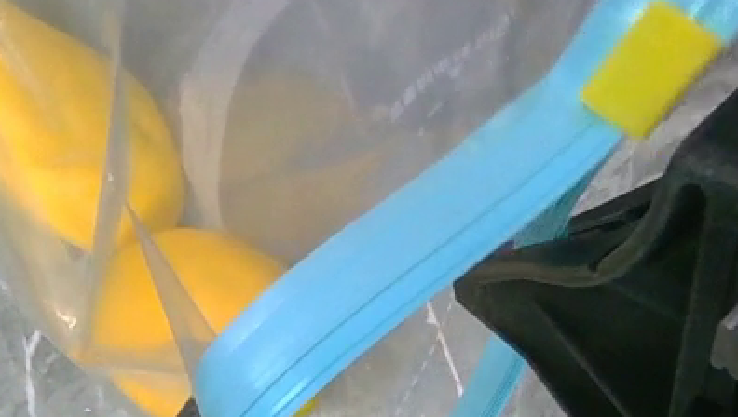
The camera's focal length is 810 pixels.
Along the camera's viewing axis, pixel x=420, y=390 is 0.333 metres out.
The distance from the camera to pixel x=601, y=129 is 0.104 metres.
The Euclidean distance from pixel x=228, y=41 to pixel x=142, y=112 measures 0.043 metres.
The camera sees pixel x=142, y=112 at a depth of 0.303 metres.
